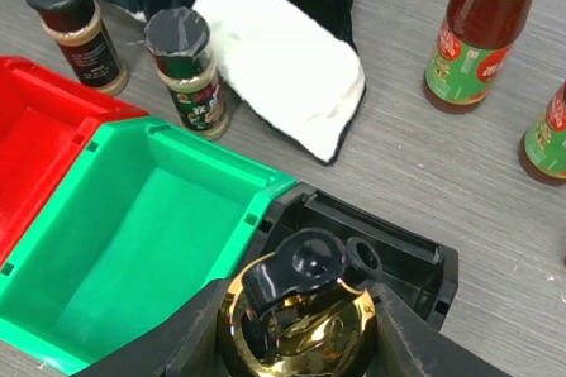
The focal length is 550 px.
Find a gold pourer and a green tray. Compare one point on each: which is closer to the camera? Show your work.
Gold pourer: pixel (295, 320), depth ≈ 11.6 cm
Green tray: pixel (139, 233), depth ≈ 40.2 cm
Depths: 11.6 < 40.2
Closer: gold pourer
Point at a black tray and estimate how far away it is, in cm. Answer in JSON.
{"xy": [418, 261], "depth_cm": 35.9}
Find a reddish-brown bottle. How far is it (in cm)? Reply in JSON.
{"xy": [489, 4], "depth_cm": 33.4}
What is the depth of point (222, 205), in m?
0.41
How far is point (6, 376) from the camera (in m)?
0.37
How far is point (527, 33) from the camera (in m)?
0.47
